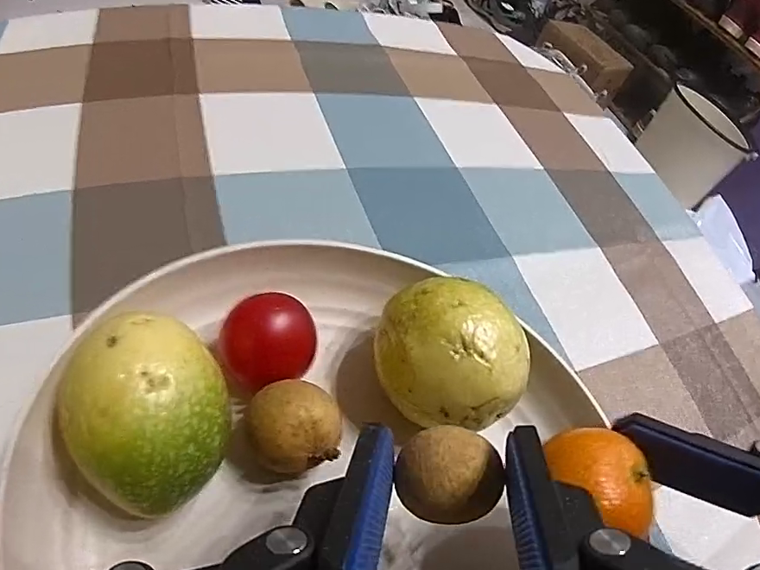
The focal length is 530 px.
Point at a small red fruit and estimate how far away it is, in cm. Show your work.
Position in the image: (270, 328)
Endpoints: (252, 295), (281, 379)
Apparent size = sqrt((281 - 252)^2 + (379 - 295)^2) = 89 px
Physical size: about 2.6 cm
Depth = focal length * physical size / apparent size = 530 * 2.6 / 89 = 15.5 cm
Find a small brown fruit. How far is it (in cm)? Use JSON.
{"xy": [447, 472], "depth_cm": 11.6}
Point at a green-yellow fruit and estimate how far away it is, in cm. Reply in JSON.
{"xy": [141, 395], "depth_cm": 10.5}
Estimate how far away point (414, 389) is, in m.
0.152
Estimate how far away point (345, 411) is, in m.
0.171
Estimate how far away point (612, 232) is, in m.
0.307
